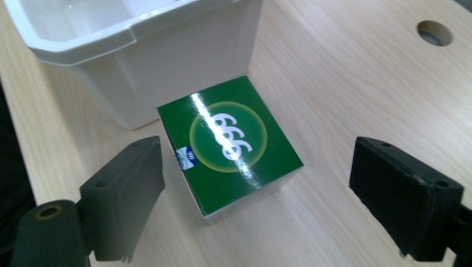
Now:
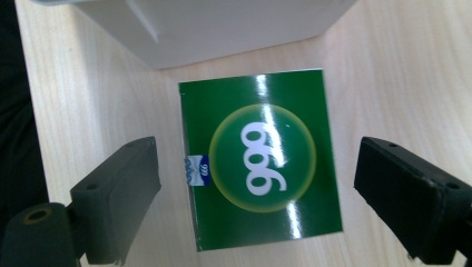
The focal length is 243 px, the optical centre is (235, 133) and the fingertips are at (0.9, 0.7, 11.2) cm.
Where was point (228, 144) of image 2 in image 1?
[202, 132]
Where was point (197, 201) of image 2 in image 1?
[191, 181]
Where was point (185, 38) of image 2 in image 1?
[153, 87]
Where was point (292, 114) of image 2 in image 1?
[238, 103]
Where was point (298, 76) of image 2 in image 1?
[233, 82]
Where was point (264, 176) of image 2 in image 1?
[234, 145]
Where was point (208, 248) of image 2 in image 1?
[211, 211]
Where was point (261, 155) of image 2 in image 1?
[227, 133]
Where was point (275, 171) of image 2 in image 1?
[240, 140]
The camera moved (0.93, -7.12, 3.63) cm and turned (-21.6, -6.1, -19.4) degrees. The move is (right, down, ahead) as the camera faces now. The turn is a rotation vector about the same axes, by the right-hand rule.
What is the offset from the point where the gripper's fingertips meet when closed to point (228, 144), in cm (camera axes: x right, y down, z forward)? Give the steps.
Same point in image 1: (202, 132)
Lens distortion: small
With the camera's turn undone = (202, 132) rotated by (21.6, 6.1, 19.4) degrees = (245, 30)
Shift in y = 30 - 144 = -114 px
Pixels from centre = 30 - 133 = -103 px
Depth = (focal length × move down - pixels from centre × move ahead) / shift = (243 × (-7.12) - (-103) × 3.63) / (-114) = (-1730.16 - (-373.89)) / (-114) = -1356.27 / (-114) = 11.9 cm
Right of the camera = (x - centre x) × depth / focal length = (228 - 235) × 11.9 / 243 = -0.3 cm
Down from the camera = (y - centre y) × depth / focal length = (144 - 133) × 11.9 / 243 = 0.5 cm
From the fingertips = (right, down, depth) - fingertips = (-0.3, 0.5, 11.9) - (0.9, 0.7, 11.2) = (-1.2, -0.2, 0.7) cm
Between the fingers? maybe
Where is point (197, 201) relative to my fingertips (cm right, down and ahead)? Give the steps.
Same point in image 1: (191, 181)
Lens distortion: small
With the camera's turn undone = (191, 181) rotated by (21.6, 6.1, 19.4) degrees = (219, 77)
Shift in y = 77 - 201 = -124 px
Pixels from centre = 77 - 133 = -56 px
Depth = (focal length × move down - pixels from centre × move ahead) / shift = (243 × (-7.12) - (-56) × 3.63) / (-124) = (-1730.16 - (-203.28)) / (-124) = -1526.88 / (-124) = 12.3 cm
Right of the camera = (x - centre x) × depth / focal length = (197 - 235) × 12.3 / 243 = -1.9 cm
Down from the camera = (y - centre y) × depth / focal length = (201 - 133) × 12.3 / 243 = 3.4 cm
From the fingertips = (right, down, depth) - fingertips = (-1.9, 3.4, 12.3) - (0.9, 0.7, 11.2) = (-2.8, 2.7, 1.1) cm
Between the fingers? no
